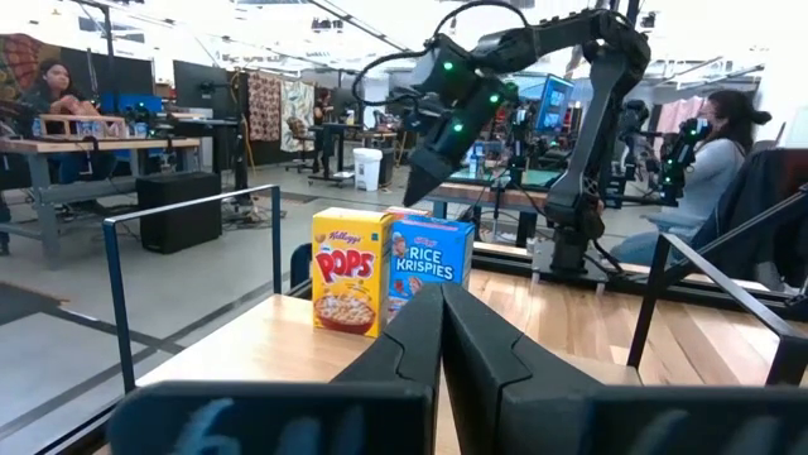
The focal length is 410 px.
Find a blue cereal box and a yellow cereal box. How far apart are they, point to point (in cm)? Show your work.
Blue cereal box: at (433, 240), depth: about 37.8 cm
Yellow cereal box: at (351, 231), depth: about 39.1 cm
Offset in the image plane: about 7.8 cm
Depth offset = 39.1 - 37.8 = 1.3 cm
Total distance = sqrt(offset in the image plane^2 + depth offset^2) = sqrt(7.8^2 + 1.3^2) = 7.9 cm
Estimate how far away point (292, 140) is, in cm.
460.4
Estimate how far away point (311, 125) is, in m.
4.767
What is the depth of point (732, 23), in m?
3.771
